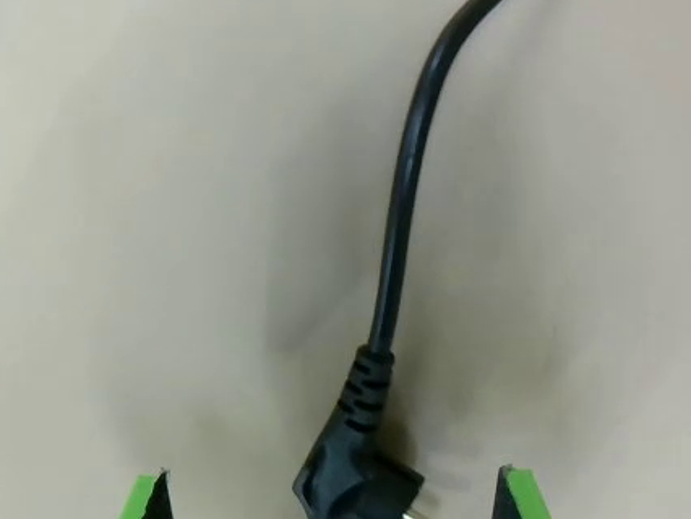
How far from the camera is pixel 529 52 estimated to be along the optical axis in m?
0.171

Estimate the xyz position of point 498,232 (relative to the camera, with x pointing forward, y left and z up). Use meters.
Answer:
(0.177, -0.047, 0.009)

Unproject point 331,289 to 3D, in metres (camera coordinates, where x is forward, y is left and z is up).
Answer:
(0.182, 0.004, -0.009)

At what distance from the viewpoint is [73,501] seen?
195 millimetres

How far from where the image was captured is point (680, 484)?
18.2 centimetres

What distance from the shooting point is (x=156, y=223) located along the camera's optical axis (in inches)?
7.21

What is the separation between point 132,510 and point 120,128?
0.400 feet

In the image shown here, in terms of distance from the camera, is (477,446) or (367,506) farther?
(477,446)

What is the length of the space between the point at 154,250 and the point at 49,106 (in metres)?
0.065

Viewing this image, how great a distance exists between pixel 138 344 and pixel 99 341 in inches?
0.59

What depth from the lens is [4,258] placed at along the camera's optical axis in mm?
187

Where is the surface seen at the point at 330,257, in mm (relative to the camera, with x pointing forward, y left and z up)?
(181, 5, 1)

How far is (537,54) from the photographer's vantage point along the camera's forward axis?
0.171 meters

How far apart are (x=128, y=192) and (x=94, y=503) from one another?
0.383ft

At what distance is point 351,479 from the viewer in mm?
162

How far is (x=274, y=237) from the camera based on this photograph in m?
0.181

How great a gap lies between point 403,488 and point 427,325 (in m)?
0.051

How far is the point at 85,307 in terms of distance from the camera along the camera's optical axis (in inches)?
7.36

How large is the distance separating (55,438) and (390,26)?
18.5 cm
